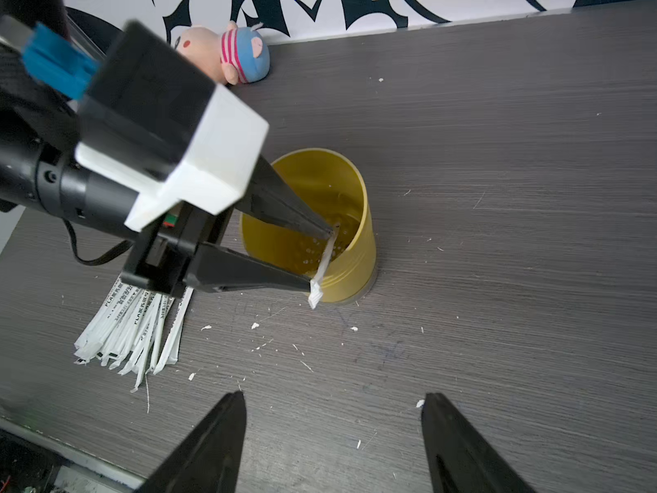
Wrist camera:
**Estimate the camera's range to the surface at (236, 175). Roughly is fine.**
around 4 in

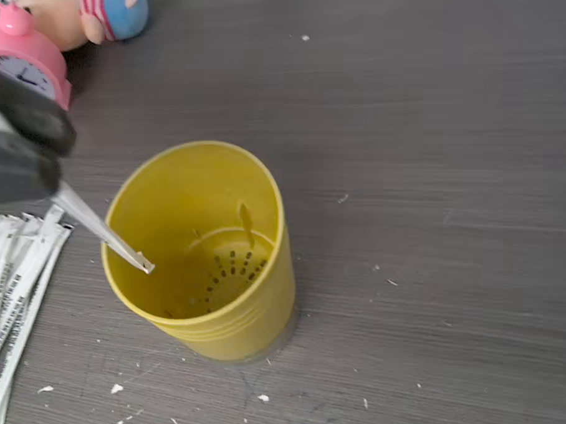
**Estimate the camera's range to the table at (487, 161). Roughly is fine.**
around 17 in

